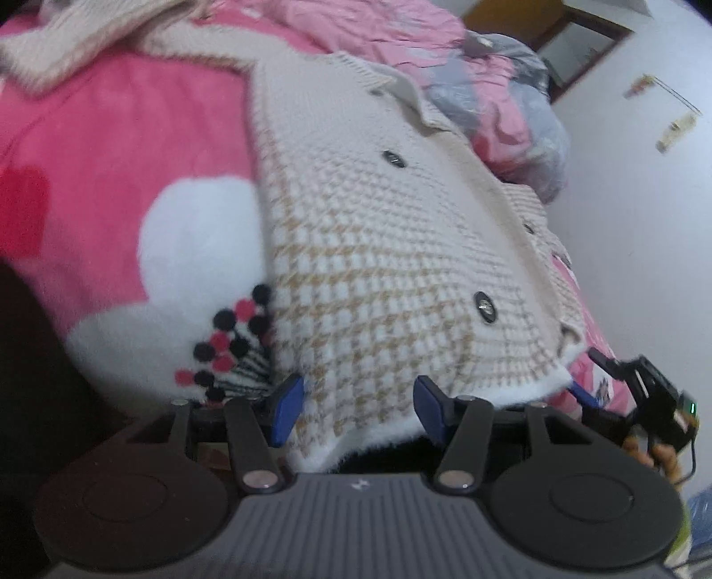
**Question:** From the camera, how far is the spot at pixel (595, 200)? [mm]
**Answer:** 1376

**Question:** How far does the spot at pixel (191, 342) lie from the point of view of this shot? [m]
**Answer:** 0.14

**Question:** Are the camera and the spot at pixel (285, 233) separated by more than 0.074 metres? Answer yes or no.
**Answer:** Yes.

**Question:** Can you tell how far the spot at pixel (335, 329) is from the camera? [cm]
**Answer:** 17

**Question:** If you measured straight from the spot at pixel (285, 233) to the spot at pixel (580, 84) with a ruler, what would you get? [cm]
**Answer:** 247

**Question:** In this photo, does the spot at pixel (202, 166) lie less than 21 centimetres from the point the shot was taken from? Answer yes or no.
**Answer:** Yes.

